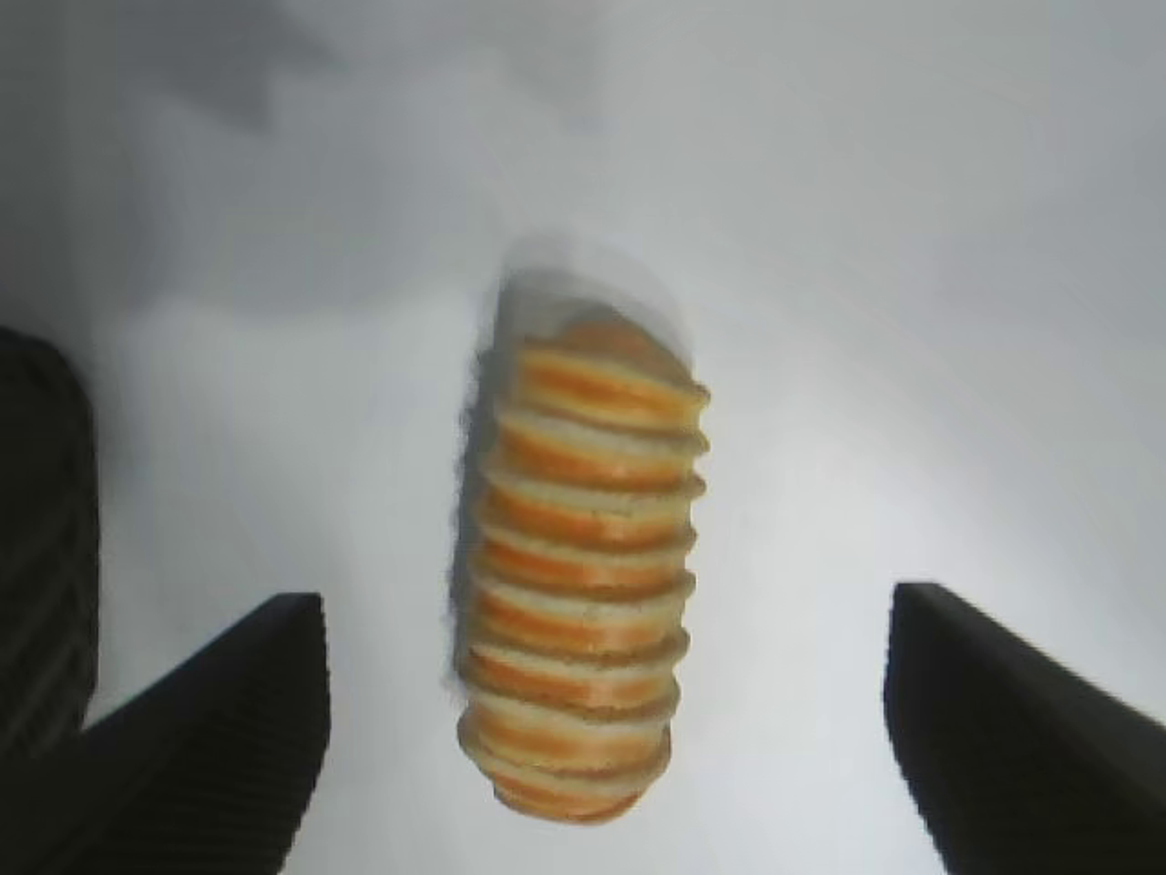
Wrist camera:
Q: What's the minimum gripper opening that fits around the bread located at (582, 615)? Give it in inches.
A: It's about 2.0 in across.
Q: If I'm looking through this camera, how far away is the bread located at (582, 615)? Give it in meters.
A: Somewhere near 0.197 m.
